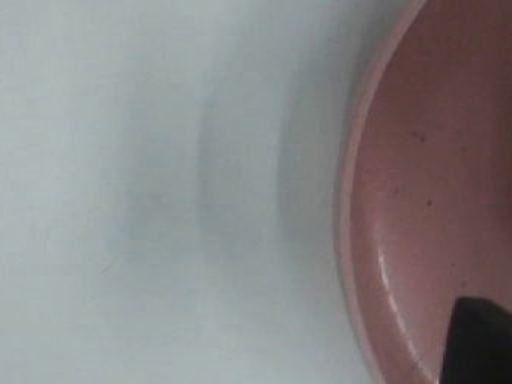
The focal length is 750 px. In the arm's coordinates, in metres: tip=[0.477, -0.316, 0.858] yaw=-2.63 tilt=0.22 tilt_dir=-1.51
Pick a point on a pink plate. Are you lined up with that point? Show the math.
Pink plate: pixel (466, 197)
Spot straight below the gripper: (152, 195)
Error right in the picture ≈ 0.095 m
Error up in the picture ≈ 0.002 m
Picture right, in the arm's axes = (cos(yaw), sin(yaw)) = (cos(-2.63), sin(-2.63)) = (-0.872, -0.490)
Picture up, in the arm's axes = (-sin(yaw), cos(yaw)) = (0.490, -0.872)
Move = error right × picture right + error up × picture up = 0.095 × (-0.872, -0.490) + 0.002 × (0.490, -0.872) = (-0.082, -0.048) m
Goal = tip + move = (0.477, -0.316) + (-0.082, -0.048) = (0.395, -0.364) m
Length of the move = √((-0.082)² + (-0.048)²) = 0.095 m
Lined up (within 0.02 m)? 0.095 ≥ 0.02, so no
